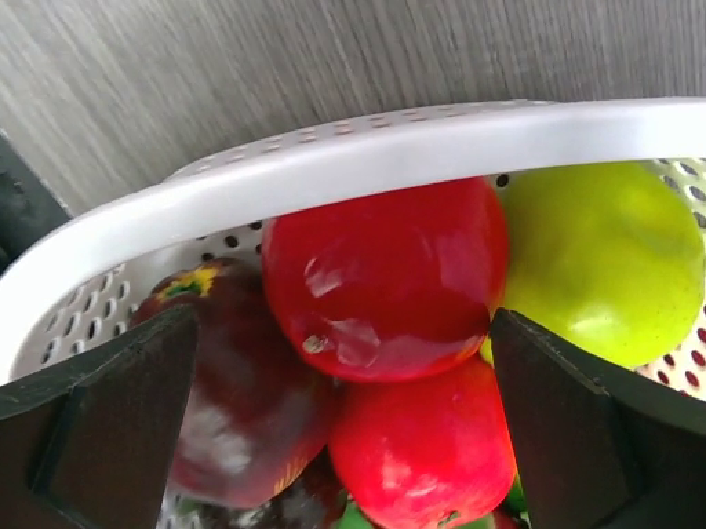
**What's the distance to the spot at x=418, y=502 from the camera position?**
19.4 centimeters

**What's the camera's distance to the spot at x=563, y=222?**
15.8 centimeters

**Tell me which of the spot at x=46, y=307 and the dark fruit at x=240, y=378 sits nearer to the lens.**
the spot at x=46, y=307

**Need depth of the green fruit at x=599, y=262 from the camera.**
15.5 centimeters

**the spot at x=95, y=43 further than 13 centimeters from cam
Write 1 for yes and 0 for no.**
1

